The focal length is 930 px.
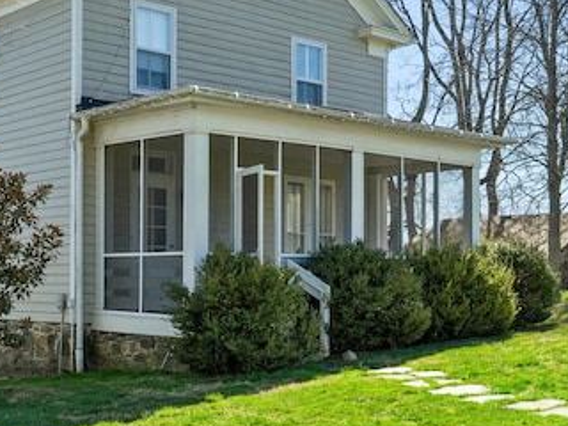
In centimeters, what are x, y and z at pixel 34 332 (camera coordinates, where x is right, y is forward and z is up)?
(-377, 1390, -182)

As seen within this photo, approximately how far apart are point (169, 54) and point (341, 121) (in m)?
2.98

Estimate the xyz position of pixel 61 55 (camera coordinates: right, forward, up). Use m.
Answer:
(-3.26, 13.35, 2.30)

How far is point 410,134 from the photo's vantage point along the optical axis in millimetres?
14865

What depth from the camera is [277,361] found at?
10990mm

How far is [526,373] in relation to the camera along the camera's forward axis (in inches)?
381

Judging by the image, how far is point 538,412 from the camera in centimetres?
785

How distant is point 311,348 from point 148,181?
417 centimetres

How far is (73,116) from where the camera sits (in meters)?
13.0

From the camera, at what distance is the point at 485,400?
8505mm

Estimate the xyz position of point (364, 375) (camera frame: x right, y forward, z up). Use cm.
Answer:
(86, 1024, -175)

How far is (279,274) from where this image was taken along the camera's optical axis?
446 inches

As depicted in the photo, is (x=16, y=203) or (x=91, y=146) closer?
(x=16, y=203)

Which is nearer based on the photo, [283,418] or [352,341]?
[283,418]

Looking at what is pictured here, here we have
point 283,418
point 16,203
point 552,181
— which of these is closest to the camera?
point 283,418

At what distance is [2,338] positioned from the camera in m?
11.7

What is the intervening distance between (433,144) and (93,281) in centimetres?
597

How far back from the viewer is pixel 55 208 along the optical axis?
1341 cm

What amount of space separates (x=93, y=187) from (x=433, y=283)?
5150 millimetres

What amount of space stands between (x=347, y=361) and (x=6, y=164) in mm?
6490

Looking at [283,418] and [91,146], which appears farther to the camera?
[91,146]

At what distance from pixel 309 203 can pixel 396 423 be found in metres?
9.52

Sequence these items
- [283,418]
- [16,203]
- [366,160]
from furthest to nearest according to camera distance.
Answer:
[366,160]
[16,203]
[283,418]
